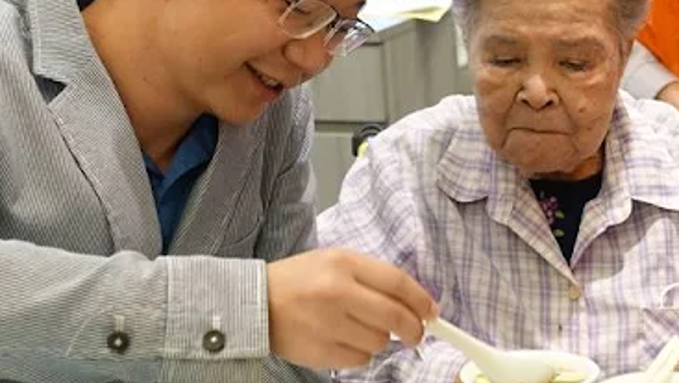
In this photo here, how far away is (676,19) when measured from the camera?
2477 millimetres

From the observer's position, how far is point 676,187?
1.97m

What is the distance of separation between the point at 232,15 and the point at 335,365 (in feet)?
1.45

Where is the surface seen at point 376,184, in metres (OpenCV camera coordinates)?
(0.05, -0.01, 2.08)

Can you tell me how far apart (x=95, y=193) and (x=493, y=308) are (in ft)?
2.05

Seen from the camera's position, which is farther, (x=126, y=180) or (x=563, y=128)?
(x=563, y=128)

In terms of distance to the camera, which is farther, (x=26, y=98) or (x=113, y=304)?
(x=26, y=98)

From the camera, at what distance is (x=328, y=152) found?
4056 mm

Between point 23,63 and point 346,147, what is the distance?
2.43 meters

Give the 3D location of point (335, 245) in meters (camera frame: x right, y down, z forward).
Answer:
(-0.01, 0.08, 2.05)

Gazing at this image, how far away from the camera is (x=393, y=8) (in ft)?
13.6

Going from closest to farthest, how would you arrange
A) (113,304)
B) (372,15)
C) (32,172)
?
1. (113,304)
2. (32,172)
3. (372,15)

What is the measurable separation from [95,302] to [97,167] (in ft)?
1.08

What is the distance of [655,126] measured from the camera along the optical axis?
2.08 metres

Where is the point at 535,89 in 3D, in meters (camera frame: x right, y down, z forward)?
(0.27, -0.14, 1.94)

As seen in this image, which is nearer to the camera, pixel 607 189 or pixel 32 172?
pixel 32 172

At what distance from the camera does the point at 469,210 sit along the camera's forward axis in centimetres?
203

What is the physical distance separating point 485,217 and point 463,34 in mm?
268

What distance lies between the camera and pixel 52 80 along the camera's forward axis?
5.36 ft

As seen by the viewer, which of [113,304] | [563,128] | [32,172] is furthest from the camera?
[563,128]

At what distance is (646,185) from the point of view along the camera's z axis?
1971 millimetres

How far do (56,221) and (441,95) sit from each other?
9.16 feet

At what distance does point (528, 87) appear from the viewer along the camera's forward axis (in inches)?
76.7
